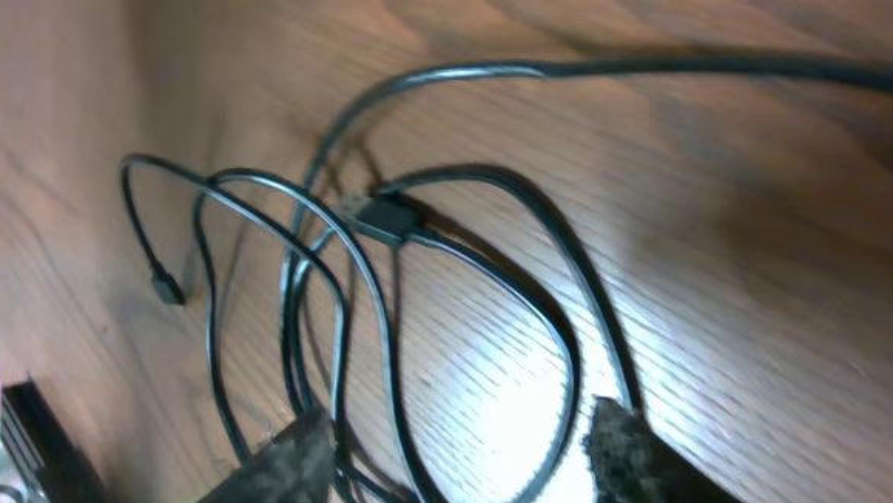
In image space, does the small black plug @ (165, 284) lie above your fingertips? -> yes
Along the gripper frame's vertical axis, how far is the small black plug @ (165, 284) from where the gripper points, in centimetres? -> down by 4.3 centimeters
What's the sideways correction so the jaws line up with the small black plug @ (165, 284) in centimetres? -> left by 15.0 centimeters
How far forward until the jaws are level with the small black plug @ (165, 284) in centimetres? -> around 16.4 centimeters
